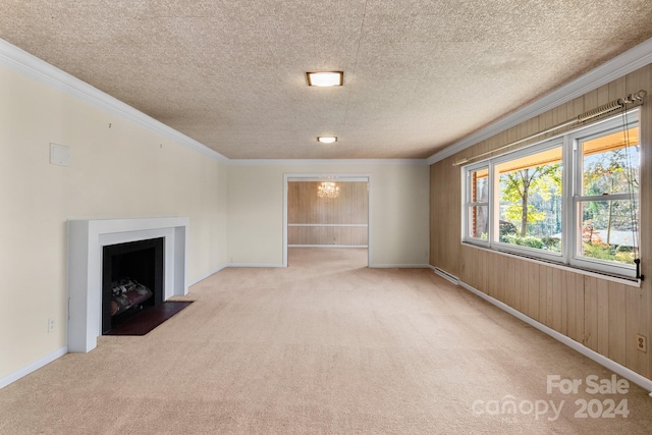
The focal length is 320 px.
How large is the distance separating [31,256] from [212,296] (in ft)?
7.64

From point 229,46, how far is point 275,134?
8.16ft

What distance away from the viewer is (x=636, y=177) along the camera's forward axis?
2336 mm

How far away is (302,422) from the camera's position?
1.83m

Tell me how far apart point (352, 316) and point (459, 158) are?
323 centimetres

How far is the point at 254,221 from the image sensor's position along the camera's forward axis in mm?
6871

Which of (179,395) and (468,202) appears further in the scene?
(468,202)

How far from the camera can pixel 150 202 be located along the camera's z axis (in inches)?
155

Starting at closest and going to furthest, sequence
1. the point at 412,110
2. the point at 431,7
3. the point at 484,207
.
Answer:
the point at 431,7, the point at 412,110, the point at 484,207

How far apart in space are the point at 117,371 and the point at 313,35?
109 inches

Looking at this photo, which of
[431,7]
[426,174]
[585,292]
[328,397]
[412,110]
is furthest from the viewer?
[426,174]

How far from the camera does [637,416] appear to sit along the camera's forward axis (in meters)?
1.89

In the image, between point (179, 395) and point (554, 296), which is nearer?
point (179, 395)

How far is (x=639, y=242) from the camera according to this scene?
2.24 meters

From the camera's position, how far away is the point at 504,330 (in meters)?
3.21

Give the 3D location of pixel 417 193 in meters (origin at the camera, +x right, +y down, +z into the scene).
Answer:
(1.95, -0.52, 6.84)

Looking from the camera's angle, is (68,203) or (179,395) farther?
(68,203)

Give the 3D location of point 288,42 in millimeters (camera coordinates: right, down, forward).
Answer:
(-244, -1152, 2107)

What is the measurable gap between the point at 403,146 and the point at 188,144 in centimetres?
346

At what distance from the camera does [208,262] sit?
5.83 meters

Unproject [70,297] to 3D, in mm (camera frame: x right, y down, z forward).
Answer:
(-2169, 684, 2725)

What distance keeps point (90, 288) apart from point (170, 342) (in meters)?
0.83

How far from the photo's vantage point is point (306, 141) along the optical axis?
5062 millimetres
